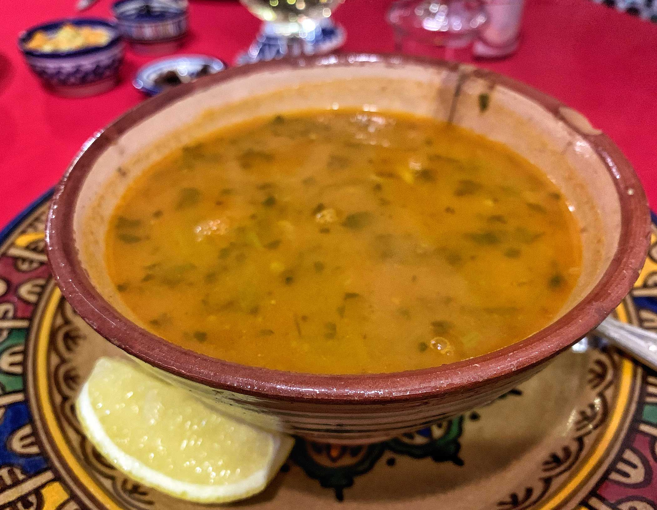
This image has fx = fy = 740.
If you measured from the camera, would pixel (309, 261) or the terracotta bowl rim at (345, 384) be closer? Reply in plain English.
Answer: It looks like the terracotta bowl rim at (345, 384) is nearer.
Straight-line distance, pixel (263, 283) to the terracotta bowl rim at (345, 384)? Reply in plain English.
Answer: Approximately 6.4 centimetres.
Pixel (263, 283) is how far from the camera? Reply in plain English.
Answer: Estimated at 21.8 centimetres.
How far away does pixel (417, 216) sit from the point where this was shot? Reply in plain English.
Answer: About 24.2 centimetres.
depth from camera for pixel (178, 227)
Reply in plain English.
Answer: About 24.0 centimetres.
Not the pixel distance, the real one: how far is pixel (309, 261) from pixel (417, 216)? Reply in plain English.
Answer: Estimated: 4.2 centimetres.
